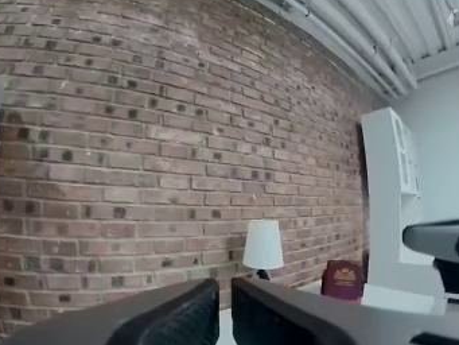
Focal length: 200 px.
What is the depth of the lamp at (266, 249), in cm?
76.7
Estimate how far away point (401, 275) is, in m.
1.063
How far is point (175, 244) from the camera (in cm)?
71.3
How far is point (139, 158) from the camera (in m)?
0.688
